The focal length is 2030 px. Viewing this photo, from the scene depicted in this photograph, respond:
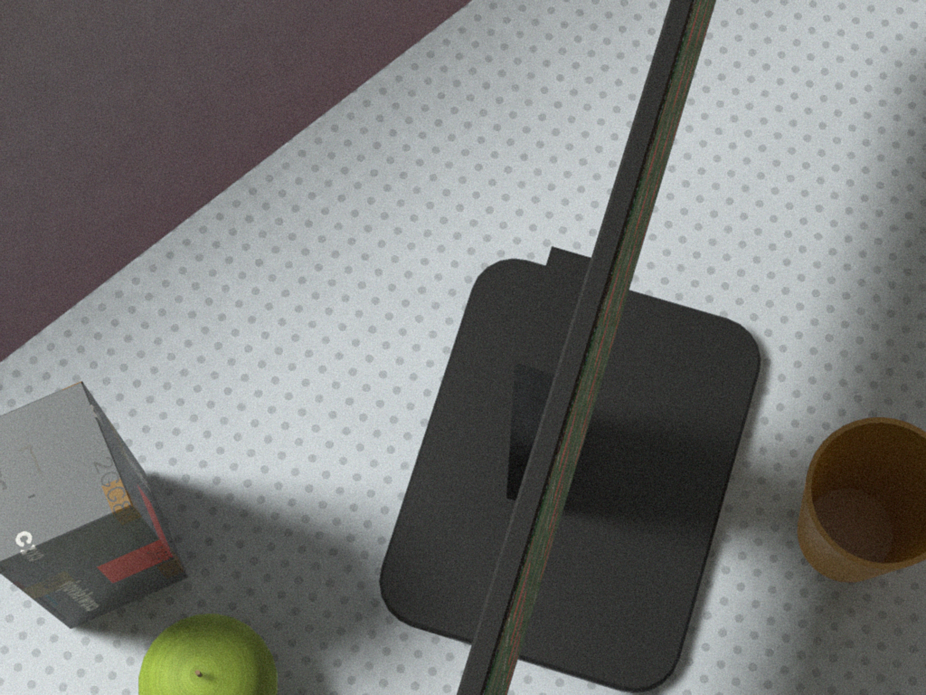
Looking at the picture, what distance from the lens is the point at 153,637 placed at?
1.112 meters

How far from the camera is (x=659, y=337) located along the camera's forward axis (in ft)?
3.769

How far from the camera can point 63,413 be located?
95.3cm

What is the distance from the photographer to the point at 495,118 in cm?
119.9

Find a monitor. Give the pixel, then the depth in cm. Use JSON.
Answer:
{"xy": [626, 461], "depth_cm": 112.9}

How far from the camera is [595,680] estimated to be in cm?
109.5

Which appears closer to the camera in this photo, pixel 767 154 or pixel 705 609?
pixel 705 609

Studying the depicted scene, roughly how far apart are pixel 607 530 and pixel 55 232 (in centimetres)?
70.6

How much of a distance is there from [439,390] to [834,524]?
232 mm

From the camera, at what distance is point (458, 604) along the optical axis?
110.6cm

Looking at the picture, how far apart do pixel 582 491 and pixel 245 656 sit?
0.210 m

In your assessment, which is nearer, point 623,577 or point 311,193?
point 623,577

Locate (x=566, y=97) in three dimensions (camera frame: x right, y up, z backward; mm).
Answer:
(61, 148, -1202)

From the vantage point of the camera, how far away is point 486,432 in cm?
113.4

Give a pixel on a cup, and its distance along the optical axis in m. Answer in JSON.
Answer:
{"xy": [865, 500], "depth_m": 1.127}

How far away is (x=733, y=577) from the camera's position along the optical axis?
3.673 feet

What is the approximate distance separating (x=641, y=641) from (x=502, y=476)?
0.388ft

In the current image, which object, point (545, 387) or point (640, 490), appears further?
point (640, 490)

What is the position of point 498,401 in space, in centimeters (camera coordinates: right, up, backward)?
(2.0, -3.0, -113.9)
